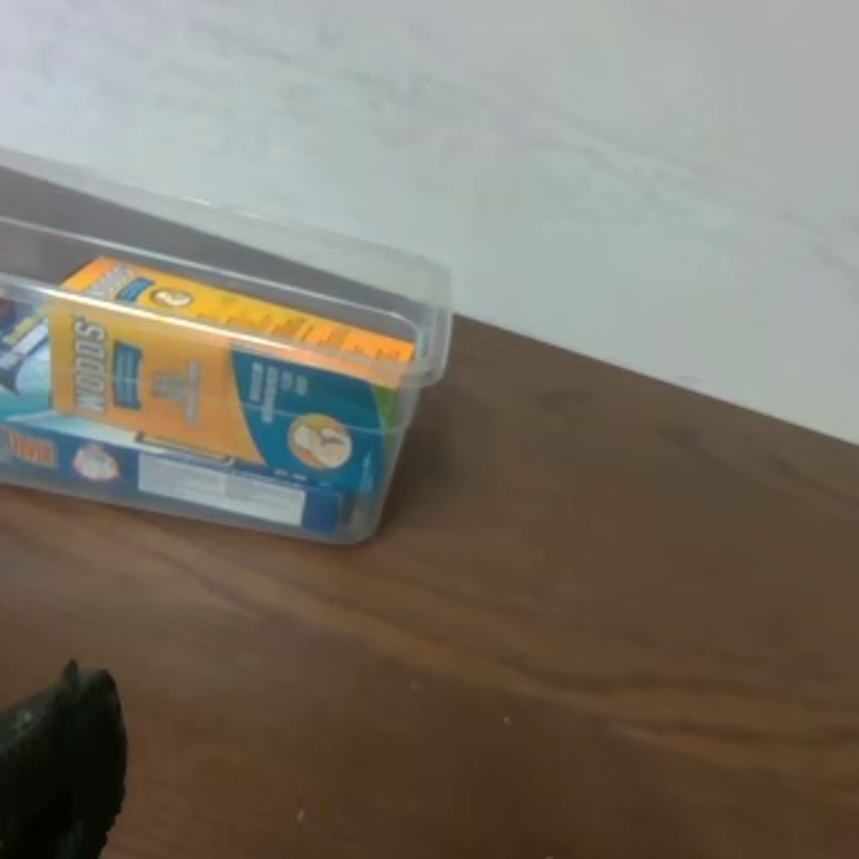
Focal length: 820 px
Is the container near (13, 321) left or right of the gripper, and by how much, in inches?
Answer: left: 7.5 inches
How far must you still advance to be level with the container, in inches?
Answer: about 8.7 inches
